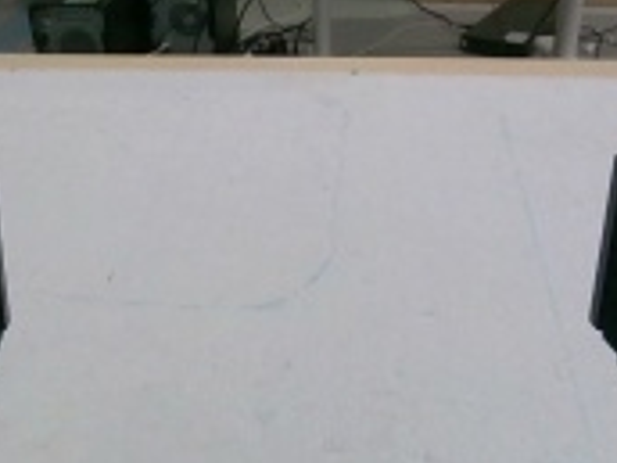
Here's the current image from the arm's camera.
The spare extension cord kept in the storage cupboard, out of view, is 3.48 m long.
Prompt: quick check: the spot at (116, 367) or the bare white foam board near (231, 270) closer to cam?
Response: The nearer one is the spot at (116, 367).

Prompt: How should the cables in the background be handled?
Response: Gently, without pulling or snagging them.

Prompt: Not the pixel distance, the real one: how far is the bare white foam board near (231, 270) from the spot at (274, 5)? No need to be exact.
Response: roughly 2511 mm

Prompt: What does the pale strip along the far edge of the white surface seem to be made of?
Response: It looks like it is made of light-coloured wood.

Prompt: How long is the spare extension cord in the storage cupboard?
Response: 3.48 m

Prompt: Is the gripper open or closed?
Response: The gripper is open, with its dark fingers far apart at the left and right edges.

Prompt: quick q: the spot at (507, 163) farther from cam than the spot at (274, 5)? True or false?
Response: false

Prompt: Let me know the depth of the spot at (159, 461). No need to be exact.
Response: It's about 209 mm away.

